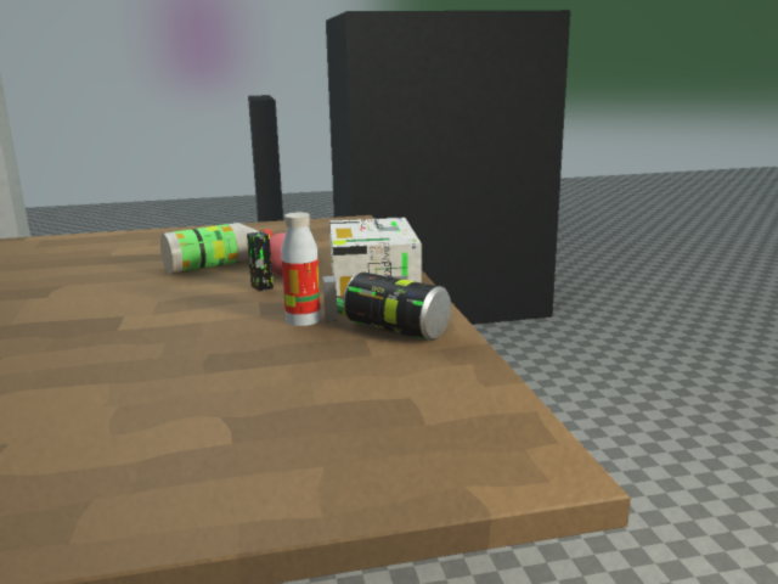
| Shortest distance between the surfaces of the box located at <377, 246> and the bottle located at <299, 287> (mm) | 76 millimetres |
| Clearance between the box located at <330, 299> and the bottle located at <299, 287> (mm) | 6 millimetres |
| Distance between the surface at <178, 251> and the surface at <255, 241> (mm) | 163 millimetres |
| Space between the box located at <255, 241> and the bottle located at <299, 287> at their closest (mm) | 121 millimetres |
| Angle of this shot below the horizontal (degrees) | 18 deg |
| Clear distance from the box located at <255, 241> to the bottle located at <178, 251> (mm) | 112 millimetres |
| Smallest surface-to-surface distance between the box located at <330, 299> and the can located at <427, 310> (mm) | 22 millimetres |
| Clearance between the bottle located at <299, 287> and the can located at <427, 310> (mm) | 42 millimetres |
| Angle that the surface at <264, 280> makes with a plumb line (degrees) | 1 deg |
